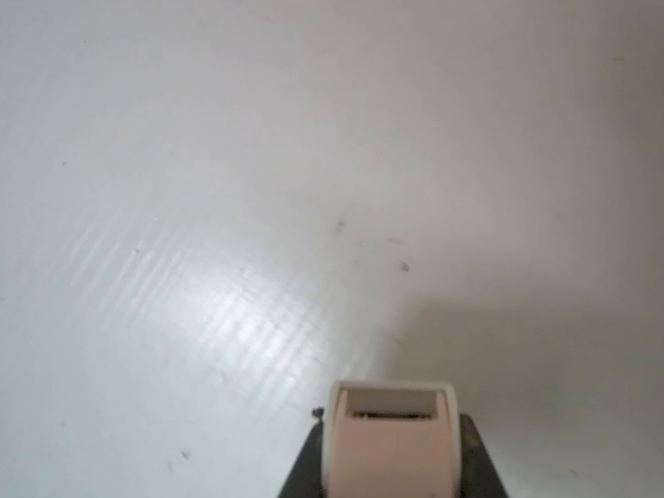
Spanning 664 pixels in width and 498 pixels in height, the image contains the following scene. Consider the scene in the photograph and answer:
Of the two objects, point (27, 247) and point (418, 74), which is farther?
point (27, 247)

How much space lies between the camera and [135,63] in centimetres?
12.2

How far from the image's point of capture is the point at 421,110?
0.366ft

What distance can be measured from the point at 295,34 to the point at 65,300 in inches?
3.99

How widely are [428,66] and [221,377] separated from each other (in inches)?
4.20

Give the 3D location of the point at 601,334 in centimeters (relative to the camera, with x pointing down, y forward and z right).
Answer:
(2.4, 11.1, 8.1)

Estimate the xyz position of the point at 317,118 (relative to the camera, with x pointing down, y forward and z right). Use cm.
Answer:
(-3.6, 11.6, -0.3)

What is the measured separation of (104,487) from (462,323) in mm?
118

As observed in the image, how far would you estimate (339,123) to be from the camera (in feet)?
0.38

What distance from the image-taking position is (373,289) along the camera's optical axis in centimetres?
11.9

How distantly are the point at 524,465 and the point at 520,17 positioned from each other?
4.93 inches

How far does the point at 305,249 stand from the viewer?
12.1 cm

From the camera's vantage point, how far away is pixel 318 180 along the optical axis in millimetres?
118

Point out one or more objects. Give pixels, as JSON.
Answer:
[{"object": "pink-and-white stapler", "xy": [391, 485]}]

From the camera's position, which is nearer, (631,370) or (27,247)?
(631,370)

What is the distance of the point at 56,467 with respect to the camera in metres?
0.14

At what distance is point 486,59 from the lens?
10.8cm
